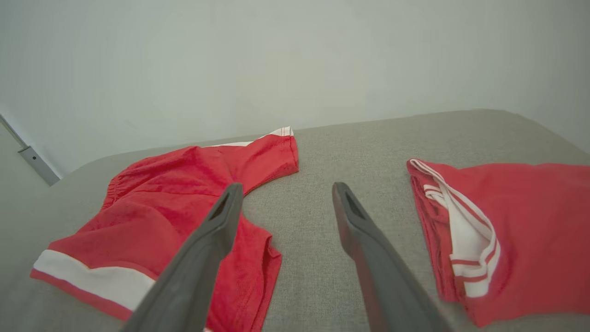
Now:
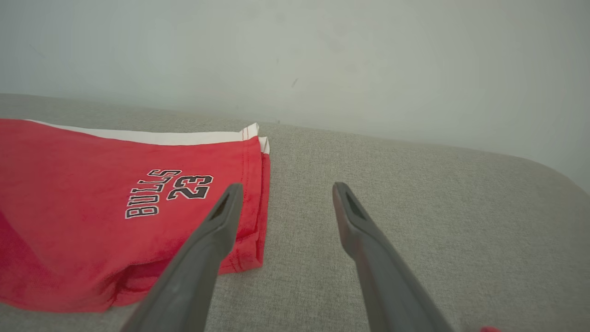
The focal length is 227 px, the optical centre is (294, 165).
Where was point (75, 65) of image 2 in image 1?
[159, 132]
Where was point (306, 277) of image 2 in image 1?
[321, 172]
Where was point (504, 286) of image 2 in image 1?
[433, 158]
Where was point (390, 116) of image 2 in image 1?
[374, 113]
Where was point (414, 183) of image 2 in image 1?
[381, 132]
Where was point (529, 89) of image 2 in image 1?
[462, 66]
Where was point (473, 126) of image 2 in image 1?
[436, 103]
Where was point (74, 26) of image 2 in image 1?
[160, 106]
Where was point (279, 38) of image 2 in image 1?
[287, 82]
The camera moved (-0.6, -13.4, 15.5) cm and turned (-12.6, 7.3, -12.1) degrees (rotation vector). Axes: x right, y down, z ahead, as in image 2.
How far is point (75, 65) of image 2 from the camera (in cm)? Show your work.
Match in image 1: (159, 132)
Lens distortion: too large to triangulate
Depth ≈ 44.7 cm
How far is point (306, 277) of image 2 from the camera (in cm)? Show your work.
Match in image 1: (321, 172)
Lens distortion: small
With the camera's turn undone = (321, 172) rotated by (12.6, -7.3, 12.1) degrees = (295, 125)
Parallax in y = 125 - 277 = -152 px
Pixels from centre = 125 - 165 = -40 px
Depth = (focal length × move down - pixels from centre × move ahead) / parallax = (227 × (-13.4) - (-40) × 15.5) / (-152) = (-3041.8 - (-620)) / (-152) = -2421.8 / (-152) = 15.9 cm
